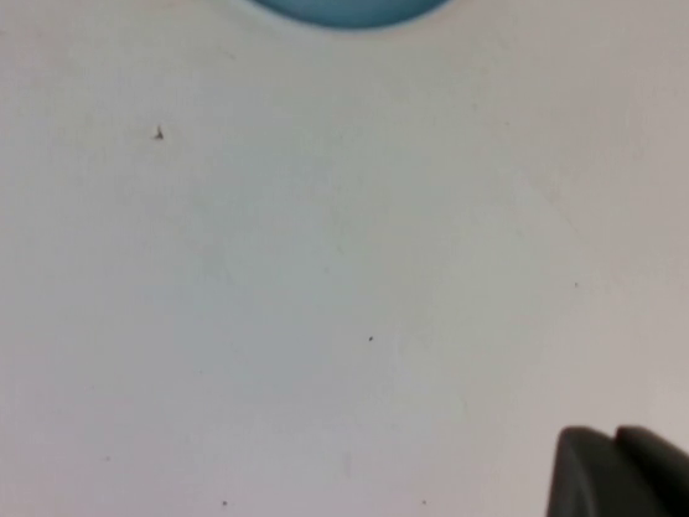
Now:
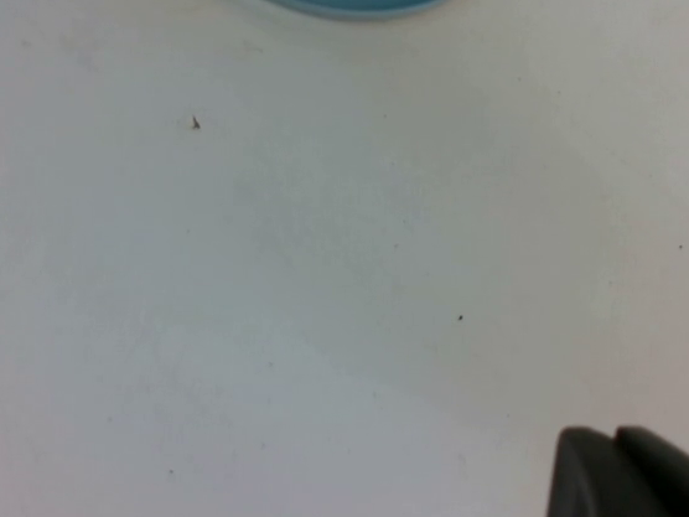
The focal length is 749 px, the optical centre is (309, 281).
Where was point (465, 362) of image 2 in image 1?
[369, 376]
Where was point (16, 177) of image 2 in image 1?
out of view
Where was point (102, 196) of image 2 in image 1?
[66, 203]
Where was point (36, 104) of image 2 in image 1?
[8, 104]
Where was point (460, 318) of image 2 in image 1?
[370, 339]
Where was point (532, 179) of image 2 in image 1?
[462, 210]
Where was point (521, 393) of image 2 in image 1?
[411, 405]
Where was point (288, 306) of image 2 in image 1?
[225, 318]
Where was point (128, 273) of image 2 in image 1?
[85, 279]
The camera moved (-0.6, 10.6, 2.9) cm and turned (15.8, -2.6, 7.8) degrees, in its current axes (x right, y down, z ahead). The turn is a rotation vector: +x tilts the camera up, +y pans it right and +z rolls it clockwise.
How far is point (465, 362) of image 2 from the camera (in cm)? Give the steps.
In image 1: (369, 376)
Lens distortion: small
With the camera's turn undone = (369, 376) rotated by (-15.8, 2.6, -7.8) degrees = (438, 587)
Disparity in y = 587 - 362 = 225 px
Pixels from centre = 587 - 281 = 306 px
Depth = (focal length * move down - pixels from centre * move ahead) / disparity = (749 * 10.6 - 306 * 2.9) / 225 = (7939.4 - 887.4) / 225 = 7052 / 225 = 31.3 cm
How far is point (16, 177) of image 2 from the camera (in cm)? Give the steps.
In image 1: out of view, so can't triangulate
Depth by eye: about 29.9 cm
